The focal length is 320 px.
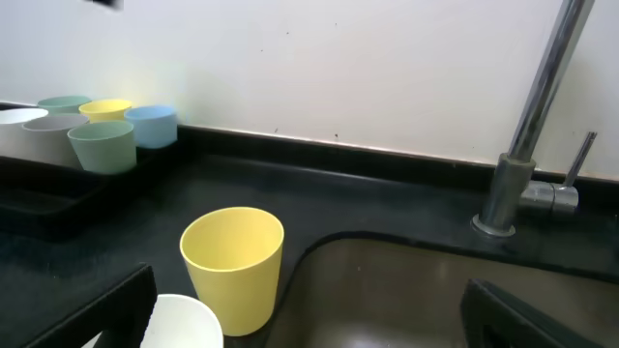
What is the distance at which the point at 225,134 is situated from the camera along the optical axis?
1.750ft

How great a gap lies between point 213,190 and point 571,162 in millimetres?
508

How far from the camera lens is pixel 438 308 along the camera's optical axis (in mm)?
305

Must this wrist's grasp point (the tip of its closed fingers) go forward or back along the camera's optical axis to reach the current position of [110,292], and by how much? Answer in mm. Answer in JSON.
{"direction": "back", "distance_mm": 21}

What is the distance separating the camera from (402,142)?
480 mm

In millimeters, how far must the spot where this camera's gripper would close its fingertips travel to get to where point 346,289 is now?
244

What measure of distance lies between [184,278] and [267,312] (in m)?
0.102

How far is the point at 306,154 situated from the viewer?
511 millimetres

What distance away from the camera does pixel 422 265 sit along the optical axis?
0.354m

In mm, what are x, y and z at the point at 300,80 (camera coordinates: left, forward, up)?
(12, 477, 145)

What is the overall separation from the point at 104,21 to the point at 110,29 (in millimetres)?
14

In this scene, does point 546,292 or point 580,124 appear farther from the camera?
point 580,124

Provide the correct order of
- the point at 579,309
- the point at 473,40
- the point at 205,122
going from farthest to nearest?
1. the point at 205,122
2. the point at 473,40
3. the point at 579,309

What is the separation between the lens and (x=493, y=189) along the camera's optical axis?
368 millimetres

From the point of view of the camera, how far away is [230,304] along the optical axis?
234 millimetres

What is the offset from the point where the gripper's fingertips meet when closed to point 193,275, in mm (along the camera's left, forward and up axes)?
(83, 131, -41)

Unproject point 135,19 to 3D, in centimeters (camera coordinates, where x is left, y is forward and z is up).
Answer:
(27.2, 49.7, 24.9)

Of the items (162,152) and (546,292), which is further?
(162,152)

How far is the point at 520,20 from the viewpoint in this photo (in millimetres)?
380

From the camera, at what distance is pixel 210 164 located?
533mm

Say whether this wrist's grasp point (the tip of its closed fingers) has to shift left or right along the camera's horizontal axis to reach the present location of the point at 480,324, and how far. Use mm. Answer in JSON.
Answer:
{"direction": "right", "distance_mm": 48}

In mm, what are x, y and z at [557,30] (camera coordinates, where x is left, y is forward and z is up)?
(-240, 302, 141)

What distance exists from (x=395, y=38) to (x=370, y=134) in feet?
0.456

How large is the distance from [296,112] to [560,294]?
1.304ft

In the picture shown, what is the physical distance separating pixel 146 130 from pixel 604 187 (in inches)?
25.93

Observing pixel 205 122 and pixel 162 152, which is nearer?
pixel 162 152

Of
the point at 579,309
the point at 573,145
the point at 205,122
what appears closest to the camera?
the point at 579,309
